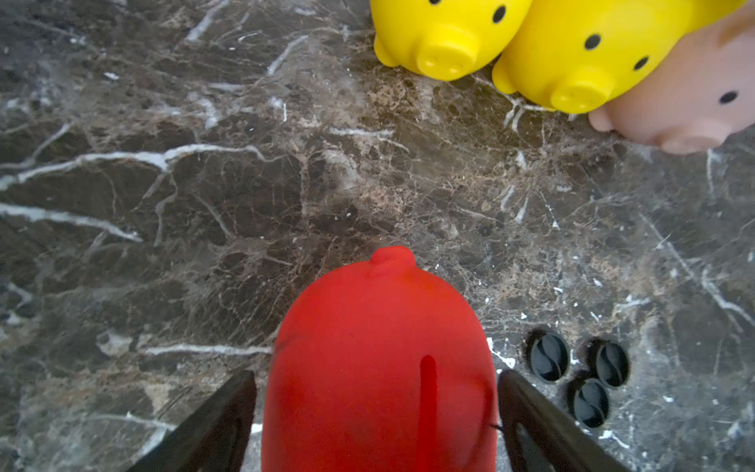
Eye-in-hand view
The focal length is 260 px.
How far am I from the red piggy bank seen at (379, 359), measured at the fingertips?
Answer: 0.014m
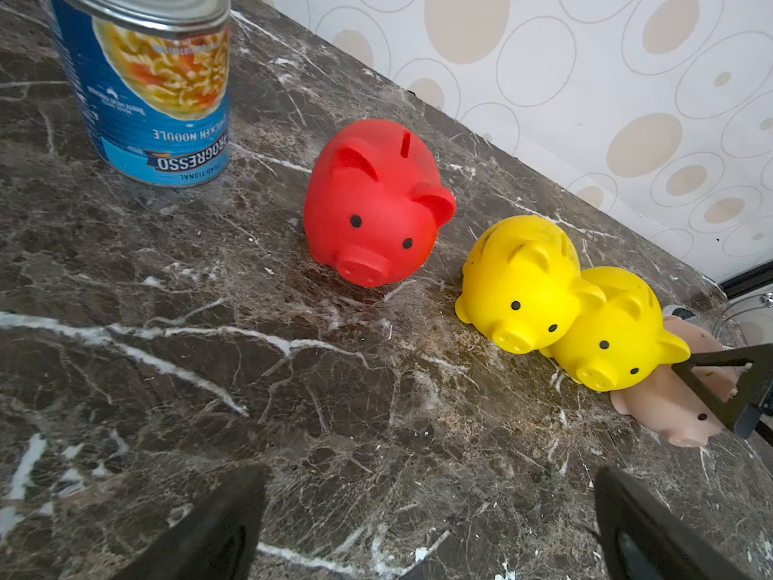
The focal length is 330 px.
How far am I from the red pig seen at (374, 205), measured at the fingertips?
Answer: 0.157m
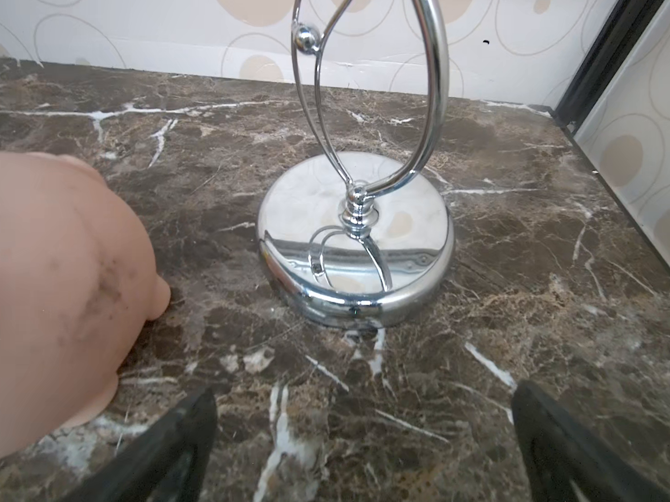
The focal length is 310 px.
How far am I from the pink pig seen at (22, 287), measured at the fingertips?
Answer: 0.112m
